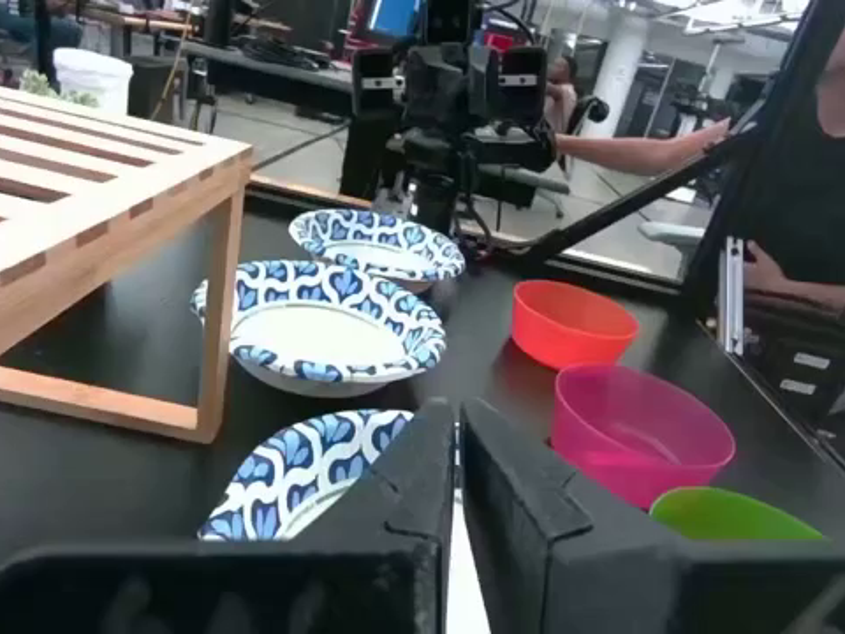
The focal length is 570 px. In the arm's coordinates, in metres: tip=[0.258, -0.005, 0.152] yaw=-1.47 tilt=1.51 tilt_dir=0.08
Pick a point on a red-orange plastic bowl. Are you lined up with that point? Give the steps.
Red-orange plastic bowl: at (585, 337)
Where the gripper would land if it went straight down: below the image
Offset right in the image: about 0.175 m
Offset up in the image: about 0.353 m
Image right, in the arm's axes = (cos(yaw), sin(yaw)) = (cos(-1.47), sin(-1.47)) = (0.101, -0.995)
Image up, in the arm's axes = (-sin(yaw), cos(yaw)) = (0.995, 0.101)
Move = offset right * image right + offset up * image up = 0.175 * (0.101, -0.995) + 0.353 * (0.995, 0.101) = (0.369, -0.138) m
New position = tip + move = (0.258, -0.005) + (0.369, -0.138) = (0.627, -0.143) m
Length of the move = sqrt(0.369^2 + (-0.138)^2) = 0.394 m
Lined up (within 0.02 m)? 0.394 >= 0.02, so no
